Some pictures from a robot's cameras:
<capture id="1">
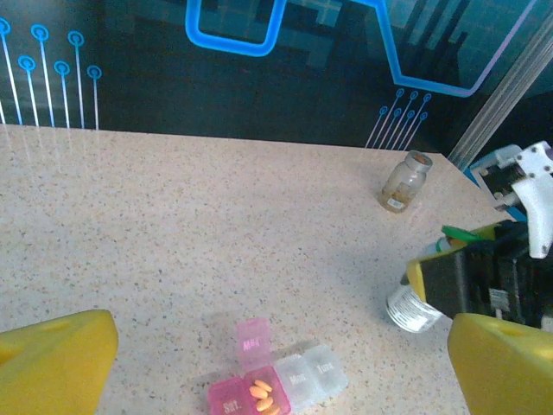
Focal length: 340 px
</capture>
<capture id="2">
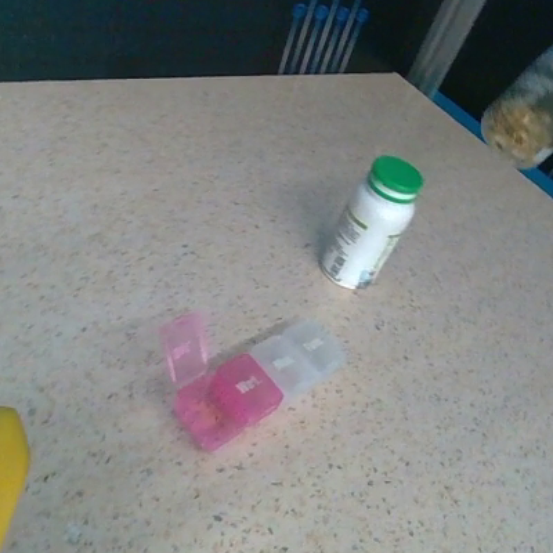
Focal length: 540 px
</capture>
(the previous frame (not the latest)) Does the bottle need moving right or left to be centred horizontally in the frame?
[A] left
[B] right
[A]
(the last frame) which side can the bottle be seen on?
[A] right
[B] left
[A]
